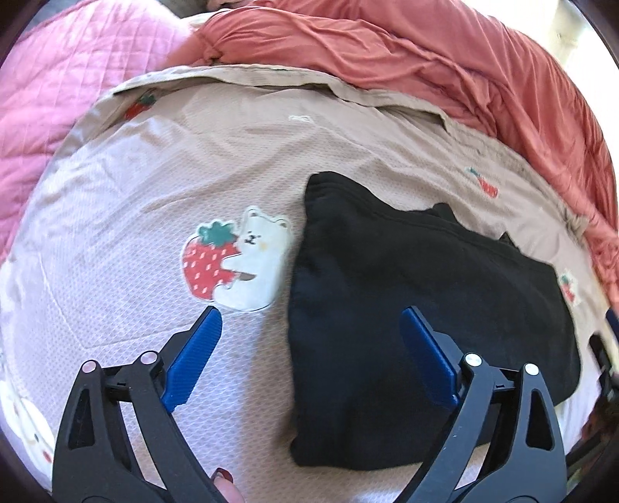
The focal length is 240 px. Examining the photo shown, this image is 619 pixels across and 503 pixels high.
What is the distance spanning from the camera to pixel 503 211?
287 mm

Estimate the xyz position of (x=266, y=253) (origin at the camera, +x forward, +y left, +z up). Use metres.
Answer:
(0.183, 0.033, -0.005)

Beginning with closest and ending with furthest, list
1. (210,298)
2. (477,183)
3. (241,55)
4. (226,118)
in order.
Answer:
1. (210,298)
2. (226,118)
3. (477,183)
4. (241,55)

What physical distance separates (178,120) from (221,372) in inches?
11.57

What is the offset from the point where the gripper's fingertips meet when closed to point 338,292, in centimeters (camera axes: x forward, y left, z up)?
(3.0, -2.0, 0.4)

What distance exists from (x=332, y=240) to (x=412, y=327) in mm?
96

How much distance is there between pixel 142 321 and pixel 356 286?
156 millimetres

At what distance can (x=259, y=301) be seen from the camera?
0.533 feet

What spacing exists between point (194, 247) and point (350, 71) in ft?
1.262

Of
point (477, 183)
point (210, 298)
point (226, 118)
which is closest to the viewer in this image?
point (210, 298)

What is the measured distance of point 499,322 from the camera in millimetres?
167

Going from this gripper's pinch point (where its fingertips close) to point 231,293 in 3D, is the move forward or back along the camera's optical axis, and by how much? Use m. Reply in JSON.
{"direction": "forward", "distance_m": 0.031}

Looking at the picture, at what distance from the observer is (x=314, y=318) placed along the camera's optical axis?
147 mm

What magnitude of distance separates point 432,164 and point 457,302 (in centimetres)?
20.6

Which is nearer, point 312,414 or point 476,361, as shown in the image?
point 476,361

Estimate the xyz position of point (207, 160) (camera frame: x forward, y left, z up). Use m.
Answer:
(0.222, 0.106, 0.090)

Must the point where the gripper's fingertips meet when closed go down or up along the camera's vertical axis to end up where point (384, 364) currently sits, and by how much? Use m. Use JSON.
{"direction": "down", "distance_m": 0.037}

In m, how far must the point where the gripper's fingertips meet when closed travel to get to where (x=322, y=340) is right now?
0.025

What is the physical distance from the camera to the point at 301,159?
0.244 meters

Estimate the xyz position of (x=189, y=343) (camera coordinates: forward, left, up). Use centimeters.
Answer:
(8.0, 4.7, -3.8)

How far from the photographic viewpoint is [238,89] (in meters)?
0.290

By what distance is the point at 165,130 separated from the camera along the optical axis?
9.11 inches

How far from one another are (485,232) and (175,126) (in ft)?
1.380

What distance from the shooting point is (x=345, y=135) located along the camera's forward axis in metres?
0.281

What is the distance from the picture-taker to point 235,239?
18.5 centimetres

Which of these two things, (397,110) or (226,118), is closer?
(226,118)
